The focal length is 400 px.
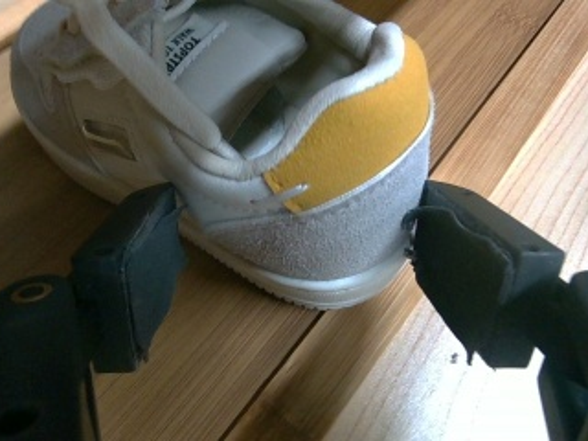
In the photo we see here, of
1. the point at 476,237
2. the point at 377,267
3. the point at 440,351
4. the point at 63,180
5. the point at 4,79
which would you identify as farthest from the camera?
the point at 4,79

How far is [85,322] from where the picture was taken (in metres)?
0.073

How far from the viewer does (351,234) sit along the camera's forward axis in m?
0.090

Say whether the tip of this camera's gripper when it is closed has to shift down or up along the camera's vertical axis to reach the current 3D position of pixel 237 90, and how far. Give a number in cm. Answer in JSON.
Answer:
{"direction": "up", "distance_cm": 3.1}

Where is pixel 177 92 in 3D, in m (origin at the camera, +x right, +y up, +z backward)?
(-0.025, 0.027, -0.083)

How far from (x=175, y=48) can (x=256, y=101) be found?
0.024 metres

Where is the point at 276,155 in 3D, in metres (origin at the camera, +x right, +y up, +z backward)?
(-0.004, 0.013, -0.079)

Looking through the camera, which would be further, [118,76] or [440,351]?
[440,351]

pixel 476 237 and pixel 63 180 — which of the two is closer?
pixel 476 237

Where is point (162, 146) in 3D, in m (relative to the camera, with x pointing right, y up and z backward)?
(-0.030, 0.017, -0.090)

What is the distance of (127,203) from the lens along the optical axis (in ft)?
0.296

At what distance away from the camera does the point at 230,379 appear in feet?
0.394

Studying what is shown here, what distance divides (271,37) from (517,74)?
129mm

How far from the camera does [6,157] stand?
157 mm

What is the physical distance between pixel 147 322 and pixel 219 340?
4.9cm

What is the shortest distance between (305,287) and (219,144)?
0.135ft

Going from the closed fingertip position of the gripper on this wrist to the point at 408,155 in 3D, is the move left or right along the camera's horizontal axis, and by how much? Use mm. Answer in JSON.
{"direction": "right", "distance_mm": 20}

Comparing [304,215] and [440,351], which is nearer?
[304,215]

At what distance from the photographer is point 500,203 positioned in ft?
0.484

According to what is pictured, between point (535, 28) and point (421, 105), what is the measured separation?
14.5 centimetres

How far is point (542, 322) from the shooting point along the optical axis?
0.250 feet

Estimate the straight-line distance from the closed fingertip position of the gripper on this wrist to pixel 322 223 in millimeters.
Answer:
26

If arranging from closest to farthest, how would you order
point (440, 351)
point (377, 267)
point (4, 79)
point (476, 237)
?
1. point (476, 237)
2. point (377, 267)
3. point (440, 351)
4. point (4, 79)

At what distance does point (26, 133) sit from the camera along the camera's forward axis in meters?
0.162

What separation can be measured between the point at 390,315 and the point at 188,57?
0.313 feet

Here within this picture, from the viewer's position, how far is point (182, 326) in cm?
12.7

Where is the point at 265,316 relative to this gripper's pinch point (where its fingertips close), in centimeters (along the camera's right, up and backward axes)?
(-1.3, -2.9, -1.7)
